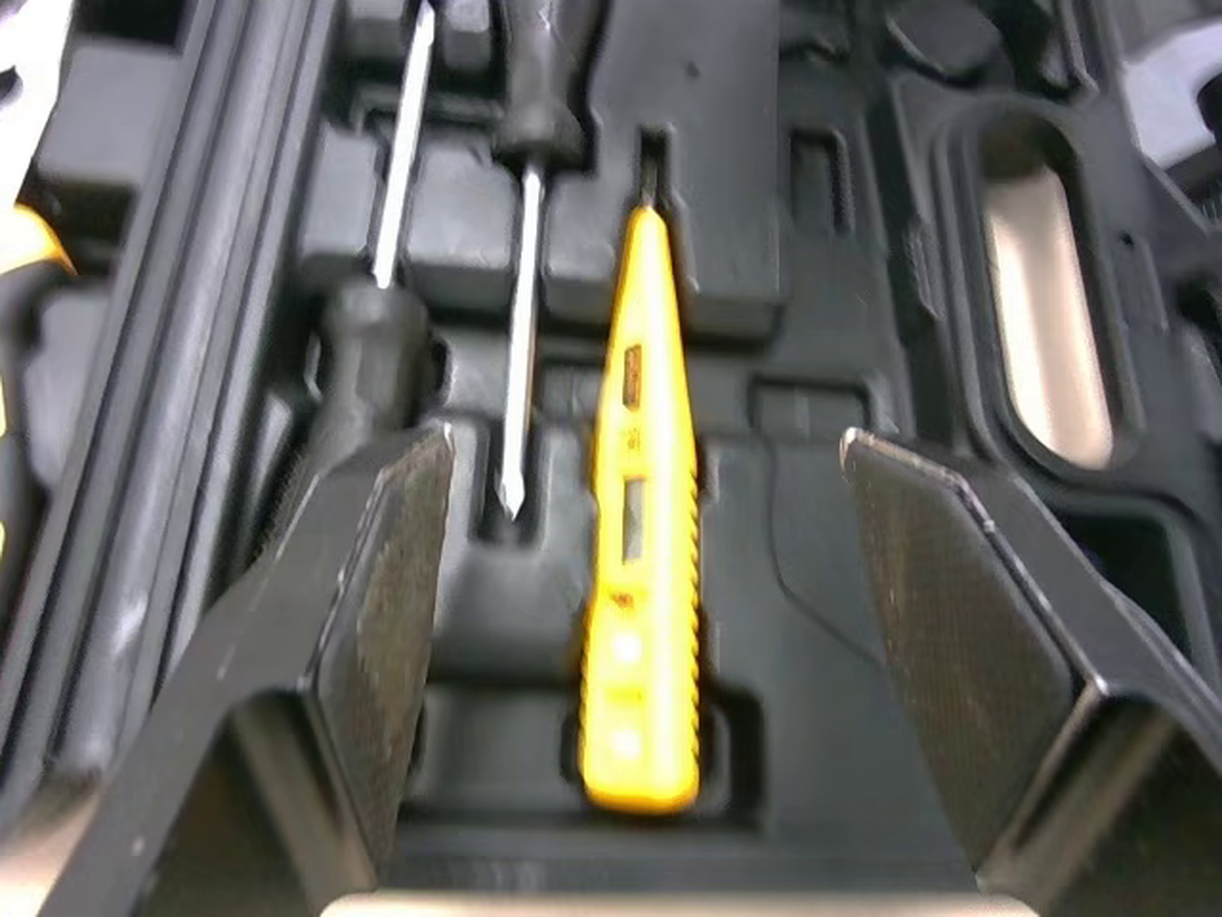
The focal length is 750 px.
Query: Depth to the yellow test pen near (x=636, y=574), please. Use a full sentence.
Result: From the viewpoint of this photo, the yellow test pen near (x=636, y=574) is 0.128 m away.
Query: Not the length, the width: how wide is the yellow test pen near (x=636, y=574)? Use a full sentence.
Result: The width of the yellow test pen near (x=636, y=574) is 0.018 m.
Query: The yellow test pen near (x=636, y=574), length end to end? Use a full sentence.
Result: The real-world length of the yellow test pen near (x=636, y=574) comes to approximately 0.115 m.
